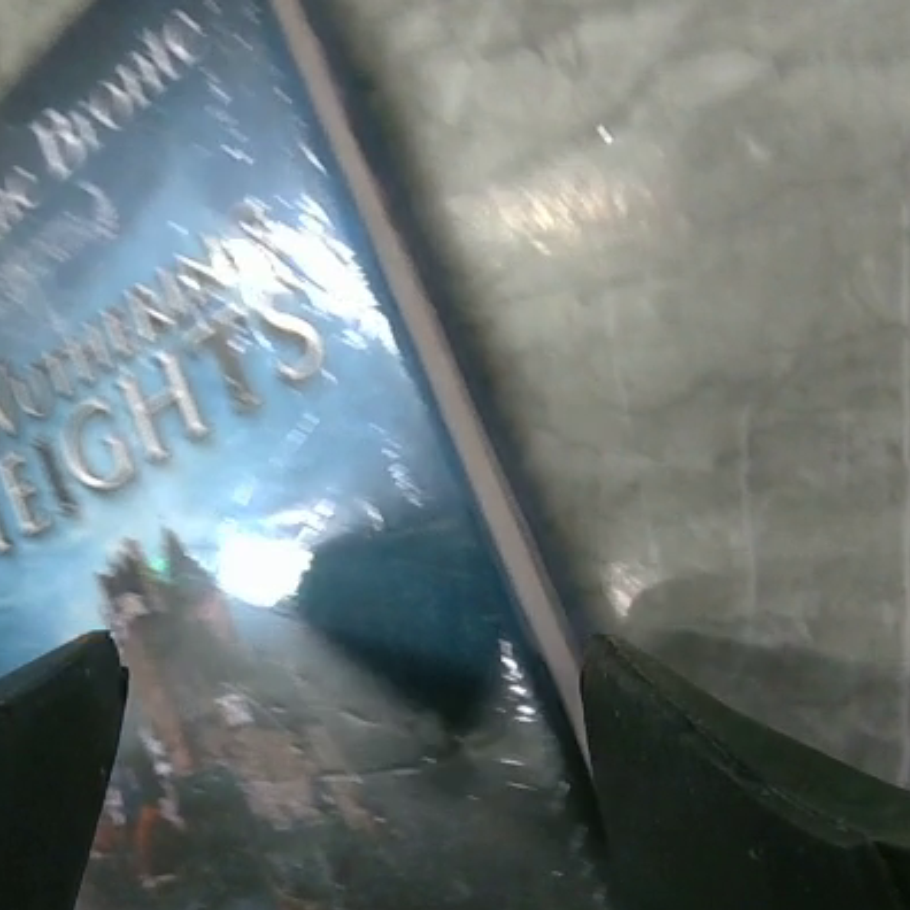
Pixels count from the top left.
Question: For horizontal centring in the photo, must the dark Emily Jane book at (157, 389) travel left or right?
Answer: right

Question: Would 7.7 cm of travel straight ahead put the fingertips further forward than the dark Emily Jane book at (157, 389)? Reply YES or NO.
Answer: YES

